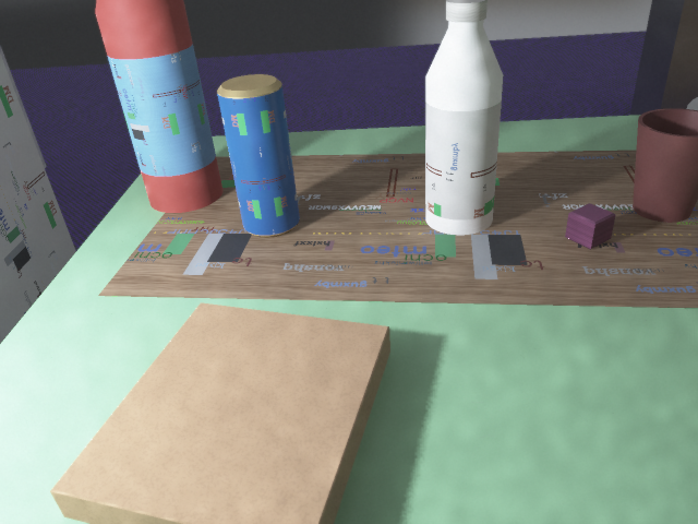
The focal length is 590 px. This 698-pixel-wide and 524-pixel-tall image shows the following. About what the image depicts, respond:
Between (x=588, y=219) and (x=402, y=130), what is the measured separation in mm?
320

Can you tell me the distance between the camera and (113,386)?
0.38m

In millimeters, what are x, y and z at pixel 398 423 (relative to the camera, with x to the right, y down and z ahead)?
(29, 94, 341)

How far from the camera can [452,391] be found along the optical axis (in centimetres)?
35.8

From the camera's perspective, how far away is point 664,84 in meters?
1.56

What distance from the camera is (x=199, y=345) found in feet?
1.23

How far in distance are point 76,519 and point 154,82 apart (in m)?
0.36

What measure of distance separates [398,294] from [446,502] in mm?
179

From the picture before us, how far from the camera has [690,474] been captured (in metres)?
0.30

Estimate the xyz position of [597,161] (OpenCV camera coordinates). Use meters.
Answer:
(0.262, -0.106, 0.617)

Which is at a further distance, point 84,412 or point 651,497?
point 84,412

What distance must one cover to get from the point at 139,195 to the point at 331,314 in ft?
1.01

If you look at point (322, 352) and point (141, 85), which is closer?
point (322, 352)

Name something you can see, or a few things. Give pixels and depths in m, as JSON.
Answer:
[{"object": "cube", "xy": [590, 225], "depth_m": 0.467}, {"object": "can", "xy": [260, 153], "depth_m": 0.483}, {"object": "box", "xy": [235, 425], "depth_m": 0.318}, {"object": "bottle", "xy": [462, 123], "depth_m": 0.456}]

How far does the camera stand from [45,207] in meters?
0.81

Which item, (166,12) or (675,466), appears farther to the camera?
(166,12)

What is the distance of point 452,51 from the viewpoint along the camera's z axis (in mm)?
441

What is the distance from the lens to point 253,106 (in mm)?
461
